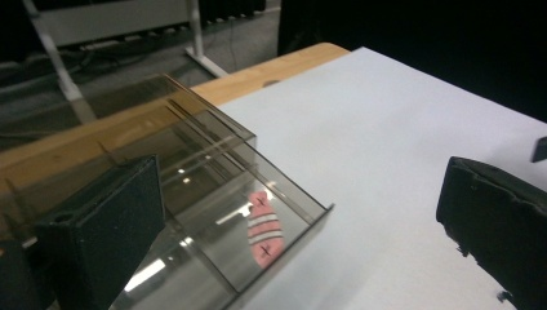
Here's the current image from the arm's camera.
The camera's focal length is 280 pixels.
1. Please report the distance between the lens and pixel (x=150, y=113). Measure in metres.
Approximately 0.279 metres
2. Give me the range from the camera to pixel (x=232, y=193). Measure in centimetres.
Approximately 20.0 centimetres
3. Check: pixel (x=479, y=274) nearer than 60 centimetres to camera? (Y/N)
Y
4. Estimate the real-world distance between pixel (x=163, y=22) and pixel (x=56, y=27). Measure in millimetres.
Approximately 519 millimetres
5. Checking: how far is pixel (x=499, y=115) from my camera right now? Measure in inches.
Approximately 17.7 inches
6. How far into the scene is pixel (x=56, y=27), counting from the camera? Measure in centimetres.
Approximately 129.3 centimetres
